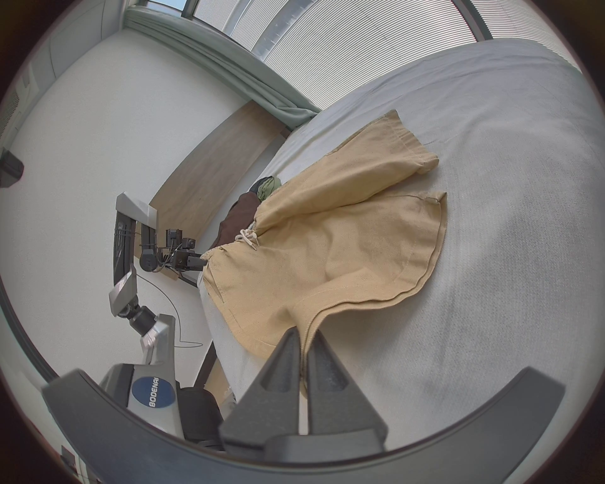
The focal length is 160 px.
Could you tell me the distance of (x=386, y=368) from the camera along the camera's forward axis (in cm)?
9.8

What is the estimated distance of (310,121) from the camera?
3.481 feet

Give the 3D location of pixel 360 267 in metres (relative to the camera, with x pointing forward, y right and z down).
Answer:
(0.156, 0.058, 0.024)

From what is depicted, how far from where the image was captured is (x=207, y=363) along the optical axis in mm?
974

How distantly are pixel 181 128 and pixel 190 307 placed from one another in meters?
1.240

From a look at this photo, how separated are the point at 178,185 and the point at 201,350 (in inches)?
45.63

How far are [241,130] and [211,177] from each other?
1.512 ft

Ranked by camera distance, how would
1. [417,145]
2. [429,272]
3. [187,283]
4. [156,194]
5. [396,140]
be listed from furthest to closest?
1. [187,283]
2. [156,194]
3. [396,140]
4. [417,145]
5. [429,272]

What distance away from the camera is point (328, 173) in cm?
24.9

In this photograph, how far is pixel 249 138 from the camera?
1.096 metres

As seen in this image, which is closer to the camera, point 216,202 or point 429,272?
point 429,272

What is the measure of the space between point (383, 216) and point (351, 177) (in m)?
0.069

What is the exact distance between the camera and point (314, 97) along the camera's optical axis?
3.308ft

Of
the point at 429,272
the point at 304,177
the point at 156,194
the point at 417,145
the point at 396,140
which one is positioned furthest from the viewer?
the point at 156,194

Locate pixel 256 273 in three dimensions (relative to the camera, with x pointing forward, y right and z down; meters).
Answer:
(0.290, -0.082, 0.057)

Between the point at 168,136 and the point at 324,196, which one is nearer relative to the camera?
the point at 324,196

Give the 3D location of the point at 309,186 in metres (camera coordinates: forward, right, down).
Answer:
(0.259, 0.012, -0.093)

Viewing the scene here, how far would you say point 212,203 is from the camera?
3.139ft

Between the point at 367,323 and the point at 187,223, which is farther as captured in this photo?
the point at 187,223

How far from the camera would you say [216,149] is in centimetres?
96.2

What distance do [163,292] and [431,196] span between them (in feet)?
4.217

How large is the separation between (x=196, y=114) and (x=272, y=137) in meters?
0.621

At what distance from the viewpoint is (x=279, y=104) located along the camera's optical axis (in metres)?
1.024
